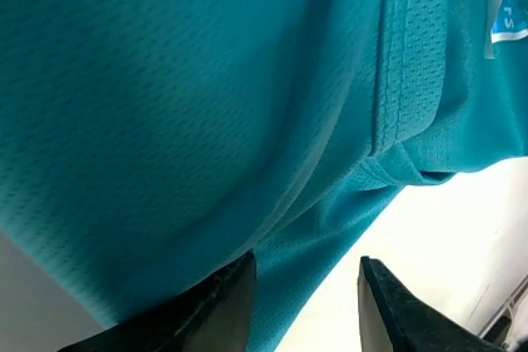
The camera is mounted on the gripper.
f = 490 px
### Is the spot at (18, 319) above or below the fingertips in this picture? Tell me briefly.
In the picture, the spot at (18, 319) is below the fingertips.

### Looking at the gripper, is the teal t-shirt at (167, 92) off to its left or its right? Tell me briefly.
Left, as far as I can tell.

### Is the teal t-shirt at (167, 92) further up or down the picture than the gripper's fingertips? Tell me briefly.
In the picture, the teal t-shirt at (167, 92) appears further up.

